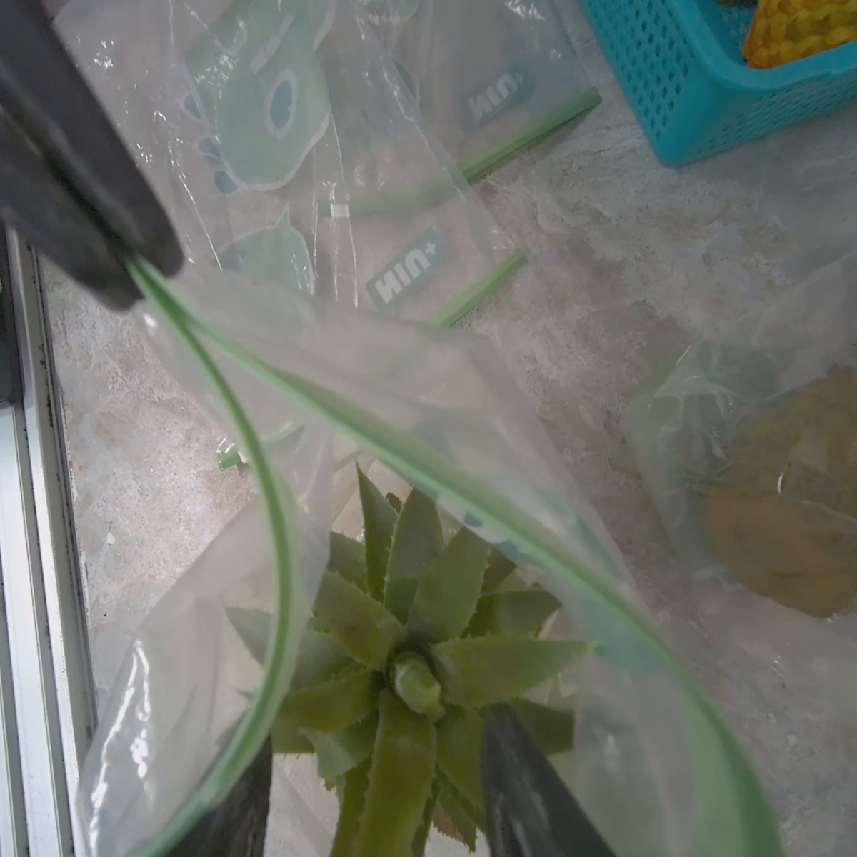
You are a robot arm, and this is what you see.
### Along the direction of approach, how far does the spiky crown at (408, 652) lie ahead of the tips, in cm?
2.3

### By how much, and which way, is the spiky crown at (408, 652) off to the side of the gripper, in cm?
right 0.7

